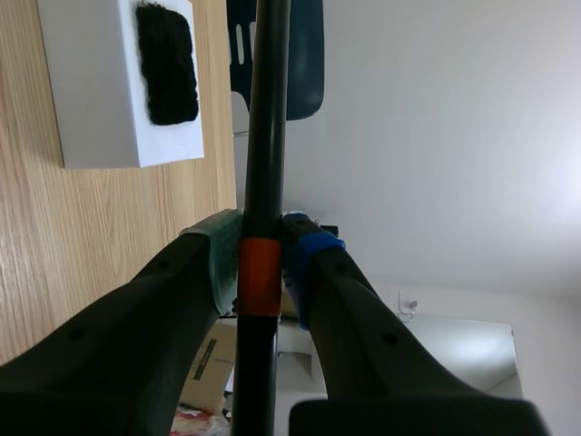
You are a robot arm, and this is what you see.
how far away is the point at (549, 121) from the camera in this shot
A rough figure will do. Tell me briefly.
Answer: Around 4 ft.
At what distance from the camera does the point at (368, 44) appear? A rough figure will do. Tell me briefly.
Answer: Somewhere near 4 ft.
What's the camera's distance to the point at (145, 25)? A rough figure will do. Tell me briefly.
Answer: Maybe 1 ft.
